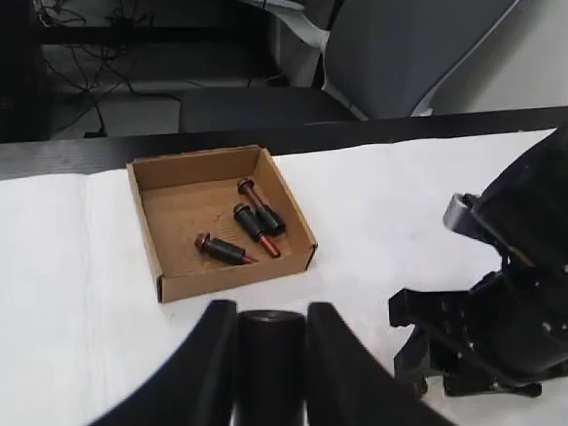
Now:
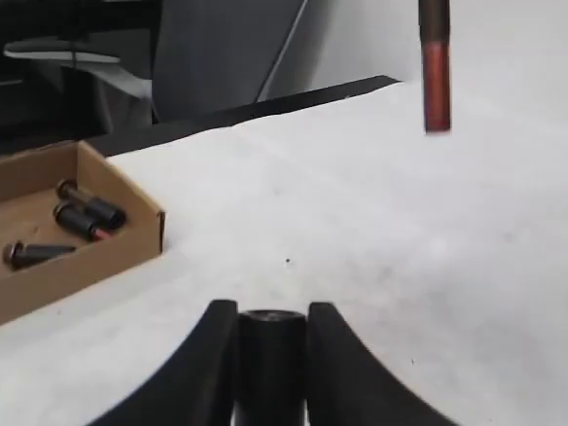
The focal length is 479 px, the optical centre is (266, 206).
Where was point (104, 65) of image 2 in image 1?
[288, 10]
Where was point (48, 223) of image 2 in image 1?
[228, 213]
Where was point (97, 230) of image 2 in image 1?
[262, 237]
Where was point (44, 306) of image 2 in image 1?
[216, 292]
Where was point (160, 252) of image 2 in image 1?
[306, 270]
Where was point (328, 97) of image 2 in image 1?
[499, 127]
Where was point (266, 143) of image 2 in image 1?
[420, 172]
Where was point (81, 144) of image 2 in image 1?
[263, 151]
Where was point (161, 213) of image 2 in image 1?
[315, 245]
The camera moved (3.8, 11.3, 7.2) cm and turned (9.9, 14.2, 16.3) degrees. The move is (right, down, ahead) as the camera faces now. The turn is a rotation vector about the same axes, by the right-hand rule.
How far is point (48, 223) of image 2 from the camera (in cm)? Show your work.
Same point in image 1: (228, 213)
Lens distortion: small
With the camera's turn undone = (228, 213) rotated by (-9.9, -14.2, -16.3) degrees = (119, 328)
Disparity in y = 328 - 223 = 105 px
Pixels from centre = 328 - 206 = 122 px
Depth = (focal length * move down - pixels from centre * move ahead) / disparity = (479 * 11.3 - 122 * 7.2) / 105 = (5412.7 - 878.4) / 105 = 4534.3 / 105 = 43.2 cm
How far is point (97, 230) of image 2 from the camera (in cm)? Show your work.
Same point in image 1: (262, 237)
Lens distortion: small
With the camera's turn undone = (262, 237) rotated by (-9.9, -14.2, -16.3) degrees = (162, 341)
Disparity in y = 341 - 230 = 111 px
Pixels from centre = 341 - 206 = 135 px
Depth = (focal length * move down - pixels from centre * move ahead) / disparity = (479 * 11.3 - 135 * 7.2) / 111 = (5412.7 - 972) / 111 = 4440.7 / 111 = 40.0 cm
